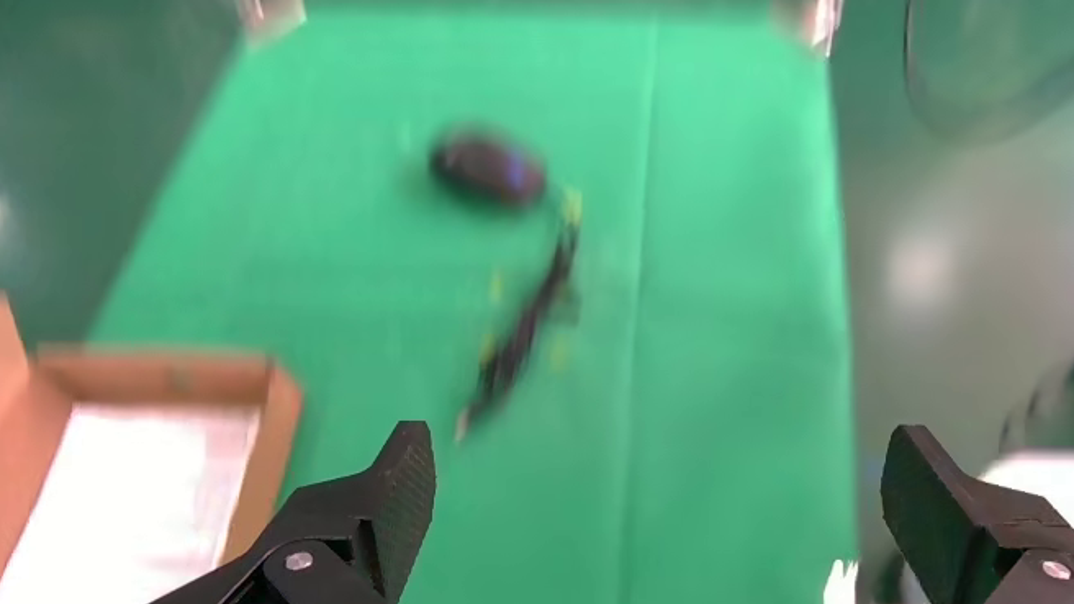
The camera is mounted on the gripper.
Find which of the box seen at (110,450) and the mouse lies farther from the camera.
The mouse is more distant.

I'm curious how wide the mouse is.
Looks like 53 millimeters.

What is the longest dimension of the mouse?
Roughly 100 millimeters at its longest.

